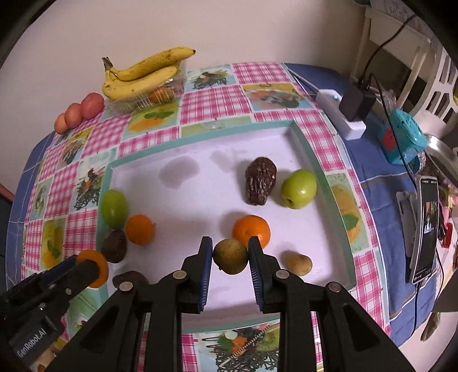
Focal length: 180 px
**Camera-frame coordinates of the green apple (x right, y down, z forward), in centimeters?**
[-14.4, 1.4, 18.7]

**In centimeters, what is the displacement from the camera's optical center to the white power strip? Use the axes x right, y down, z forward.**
[19.4, -14.1, 23.2]

